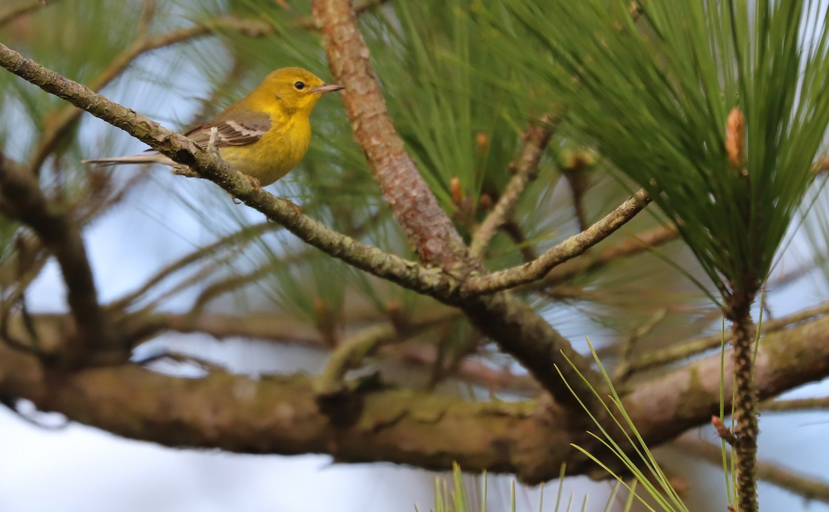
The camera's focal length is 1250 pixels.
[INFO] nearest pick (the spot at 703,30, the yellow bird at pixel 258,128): The spot at 703,30
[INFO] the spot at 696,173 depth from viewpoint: 14.4 inches
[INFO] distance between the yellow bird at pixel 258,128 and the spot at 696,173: 11.3 inches
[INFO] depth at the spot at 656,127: 14.6 inches
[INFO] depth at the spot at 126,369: 25.1 inches
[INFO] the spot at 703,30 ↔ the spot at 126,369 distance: 15.0 inches
